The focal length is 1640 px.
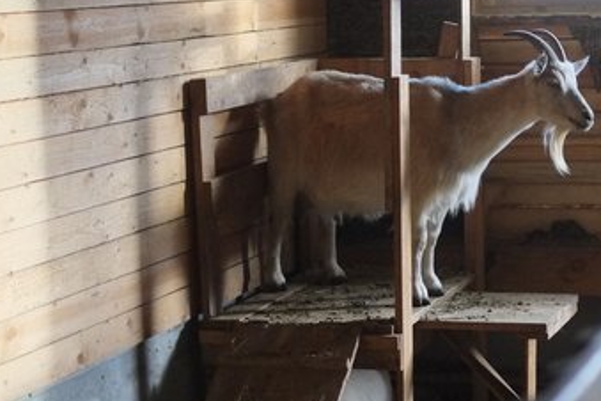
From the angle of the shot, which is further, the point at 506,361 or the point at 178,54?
the point at 506,361

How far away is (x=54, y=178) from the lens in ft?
16.8

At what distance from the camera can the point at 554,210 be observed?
7.24 metres

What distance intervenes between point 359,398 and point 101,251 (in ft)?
4.96

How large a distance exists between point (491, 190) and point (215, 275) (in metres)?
1.63

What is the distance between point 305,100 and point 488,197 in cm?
119

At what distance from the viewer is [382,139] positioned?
6.26m

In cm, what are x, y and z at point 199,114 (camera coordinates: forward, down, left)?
(590, -31, 36)

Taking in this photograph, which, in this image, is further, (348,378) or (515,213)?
(515,213)

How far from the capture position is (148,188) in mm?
5685

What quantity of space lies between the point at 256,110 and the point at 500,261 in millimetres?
1472

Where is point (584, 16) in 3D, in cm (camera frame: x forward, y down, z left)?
(707, -80, -123)

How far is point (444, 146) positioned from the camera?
6269mm

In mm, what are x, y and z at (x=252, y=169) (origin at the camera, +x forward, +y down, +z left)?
(6411, -121, 186)

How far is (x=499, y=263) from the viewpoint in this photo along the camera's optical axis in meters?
7.22

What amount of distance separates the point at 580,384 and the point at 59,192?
3600 millimetres

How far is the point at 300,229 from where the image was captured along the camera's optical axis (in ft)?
22.9

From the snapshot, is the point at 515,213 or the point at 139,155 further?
the point at 515,213

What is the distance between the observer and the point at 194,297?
6059mm

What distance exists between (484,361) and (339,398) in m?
1.05

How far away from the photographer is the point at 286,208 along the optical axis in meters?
6.42
